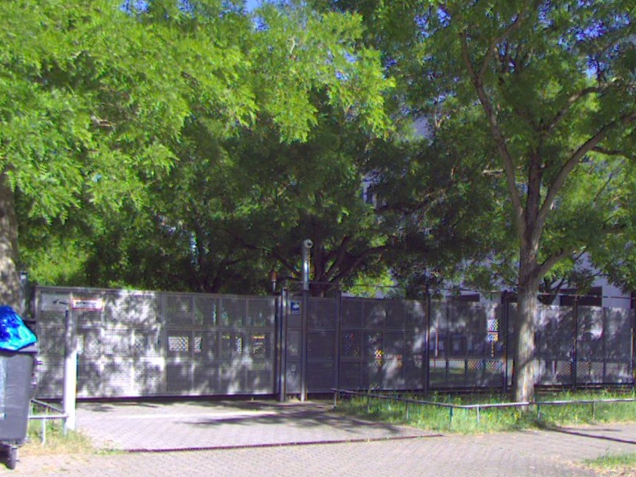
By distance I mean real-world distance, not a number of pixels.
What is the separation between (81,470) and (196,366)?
8.44 m

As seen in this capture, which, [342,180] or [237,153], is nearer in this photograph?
[237,153]

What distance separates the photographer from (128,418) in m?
12.1

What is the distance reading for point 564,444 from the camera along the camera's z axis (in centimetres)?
1038

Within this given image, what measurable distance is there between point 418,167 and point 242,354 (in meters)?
6.14

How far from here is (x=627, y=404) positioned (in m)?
14.1

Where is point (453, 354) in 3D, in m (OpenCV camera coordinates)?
(3.35, 2.75, 19.35)

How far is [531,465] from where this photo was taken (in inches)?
346

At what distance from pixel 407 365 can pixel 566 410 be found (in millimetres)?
5866

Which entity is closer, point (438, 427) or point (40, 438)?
point (40, 438)

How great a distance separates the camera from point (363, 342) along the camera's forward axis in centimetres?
1813

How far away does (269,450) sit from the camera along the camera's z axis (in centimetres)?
948

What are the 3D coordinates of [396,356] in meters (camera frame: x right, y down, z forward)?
(1.88, 2.68, 18.54)

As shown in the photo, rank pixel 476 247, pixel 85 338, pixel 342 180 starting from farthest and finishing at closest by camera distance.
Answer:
pixel 476 247 > pixel 342 180 > pixel 85 338

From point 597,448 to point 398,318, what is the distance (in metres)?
9.32

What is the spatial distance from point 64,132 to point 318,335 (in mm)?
11313

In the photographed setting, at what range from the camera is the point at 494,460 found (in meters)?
8.98

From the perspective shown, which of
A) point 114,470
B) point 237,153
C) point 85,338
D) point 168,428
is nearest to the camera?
point 114,470

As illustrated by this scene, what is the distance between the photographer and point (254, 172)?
1957cm

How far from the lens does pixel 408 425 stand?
39.1ft

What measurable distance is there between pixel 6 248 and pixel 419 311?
36.7ft

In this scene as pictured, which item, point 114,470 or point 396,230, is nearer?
point 114,470

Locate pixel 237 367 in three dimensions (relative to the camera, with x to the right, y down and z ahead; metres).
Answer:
(-1.71, 2.65, 16.75)
